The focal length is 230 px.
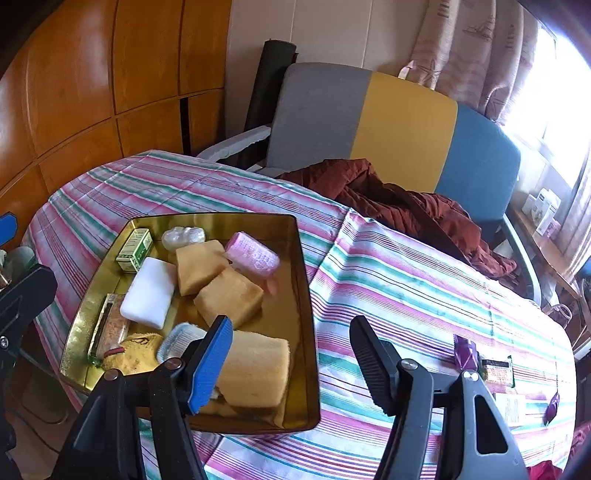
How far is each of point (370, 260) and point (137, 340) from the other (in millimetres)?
344

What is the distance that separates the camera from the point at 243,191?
46.4 centimetres

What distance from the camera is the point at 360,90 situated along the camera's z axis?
69.1cm

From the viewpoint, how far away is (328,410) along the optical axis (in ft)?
0.637

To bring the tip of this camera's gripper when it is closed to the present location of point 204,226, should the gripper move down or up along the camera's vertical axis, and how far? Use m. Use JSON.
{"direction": "up", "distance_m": 0.086}

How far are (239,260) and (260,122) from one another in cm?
98.5

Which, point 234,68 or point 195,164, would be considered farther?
point 234,68

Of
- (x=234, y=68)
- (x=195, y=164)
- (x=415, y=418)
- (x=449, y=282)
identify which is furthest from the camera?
(x=234, y=68)

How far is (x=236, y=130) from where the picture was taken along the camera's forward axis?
1.275 metres

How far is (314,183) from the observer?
54.8 centimetres

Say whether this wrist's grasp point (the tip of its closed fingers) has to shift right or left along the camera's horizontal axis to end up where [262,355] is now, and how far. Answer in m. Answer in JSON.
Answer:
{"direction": "left", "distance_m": 0.021}

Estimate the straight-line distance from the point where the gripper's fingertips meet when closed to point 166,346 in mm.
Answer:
138

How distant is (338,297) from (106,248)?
41.1 cm

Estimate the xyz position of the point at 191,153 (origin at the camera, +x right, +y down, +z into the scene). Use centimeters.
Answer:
(-54.9, -57.9, 107.9)

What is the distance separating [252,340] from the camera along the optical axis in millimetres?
167

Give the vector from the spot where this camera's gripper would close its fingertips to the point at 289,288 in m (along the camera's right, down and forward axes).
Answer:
(-0.002, 0.004, 0.173)

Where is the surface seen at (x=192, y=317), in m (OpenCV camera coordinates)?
(-0.121, 0.073, 0.256)

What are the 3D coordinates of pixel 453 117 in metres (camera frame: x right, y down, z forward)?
(0.637, -0.550, 0.583)

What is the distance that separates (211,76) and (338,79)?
757 mm

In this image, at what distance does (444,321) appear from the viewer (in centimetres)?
28.5

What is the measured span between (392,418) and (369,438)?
0.116 ft

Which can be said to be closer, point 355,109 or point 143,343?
point 143,343

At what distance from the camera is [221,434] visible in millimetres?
164

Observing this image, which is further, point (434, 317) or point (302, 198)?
point (302, 198)

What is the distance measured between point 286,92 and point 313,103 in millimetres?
142

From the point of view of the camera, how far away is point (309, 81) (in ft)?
2.458

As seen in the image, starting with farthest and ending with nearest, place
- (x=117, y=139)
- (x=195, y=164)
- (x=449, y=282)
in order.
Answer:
(x=117, y=139), (x=195, y=164), (x=449, y=282)
